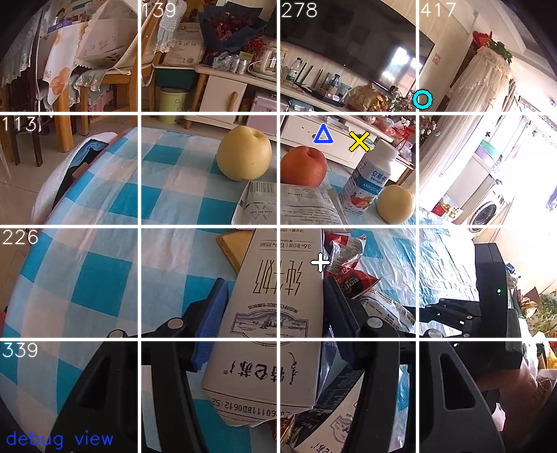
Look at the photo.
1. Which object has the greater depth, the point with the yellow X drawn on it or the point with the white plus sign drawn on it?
Farther: the point with the yellow X drawn on it
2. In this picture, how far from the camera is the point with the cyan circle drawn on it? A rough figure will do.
Estimated at 1.3 metres.
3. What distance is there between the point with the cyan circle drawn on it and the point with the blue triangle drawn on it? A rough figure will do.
About 1.1 metres apart.
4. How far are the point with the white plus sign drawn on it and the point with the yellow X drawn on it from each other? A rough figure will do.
My estimate is 1.5 metres.
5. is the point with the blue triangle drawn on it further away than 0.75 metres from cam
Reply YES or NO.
YES
